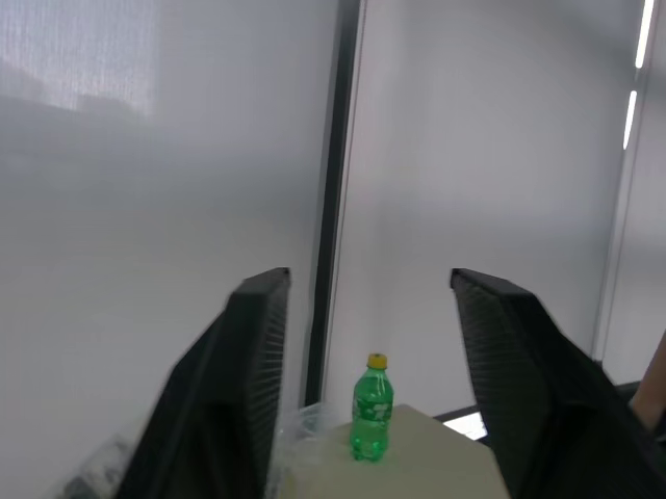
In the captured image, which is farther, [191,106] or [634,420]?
[191,106]

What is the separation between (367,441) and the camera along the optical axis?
62.1cm

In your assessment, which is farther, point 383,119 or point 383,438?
point 383,119

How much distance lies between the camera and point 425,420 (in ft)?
2.495

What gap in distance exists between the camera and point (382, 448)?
628 mm

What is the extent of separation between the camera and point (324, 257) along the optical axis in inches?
34.35

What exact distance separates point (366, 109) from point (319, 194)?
0.702ft

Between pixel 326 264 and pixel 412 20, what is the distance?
1.882 feet

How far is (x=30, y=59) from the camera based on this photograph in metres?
0.532

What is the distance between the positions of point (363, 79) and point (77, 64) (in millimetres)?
520

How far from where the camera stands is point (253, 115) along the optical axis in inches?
28.99

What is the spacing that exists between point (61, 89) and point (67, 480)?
0.490 metres

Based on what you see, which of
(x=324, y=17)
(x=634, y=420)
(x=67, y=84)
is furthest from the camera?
(x=324, y=17)

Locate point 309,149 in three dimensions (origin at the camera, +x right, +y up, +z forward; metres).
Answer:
(-0.042, 0.205, 0.812)

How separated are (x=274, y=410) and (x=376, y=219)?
2.845ft

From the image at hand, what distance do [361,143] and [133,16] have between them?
466mm

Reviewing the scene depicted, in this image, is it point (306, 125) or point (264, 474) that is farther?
point (306, 125)

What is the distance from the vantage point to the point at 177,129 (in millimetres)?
659

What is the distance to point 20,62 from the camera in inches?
20.71

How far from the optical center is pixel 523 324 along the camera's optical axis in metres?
0.072

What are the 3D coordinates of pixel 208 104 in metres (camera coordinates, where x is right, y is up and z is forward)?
(-0.204, 0.249, 0.686)

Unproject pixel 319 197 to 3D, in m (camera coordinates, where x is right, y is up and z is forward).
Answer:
(-0.022, 0.114, 0.836)

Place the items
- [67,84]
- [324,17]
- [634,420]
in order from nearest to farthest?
1. [634,420]
2. [67,84]
3. [324,17]
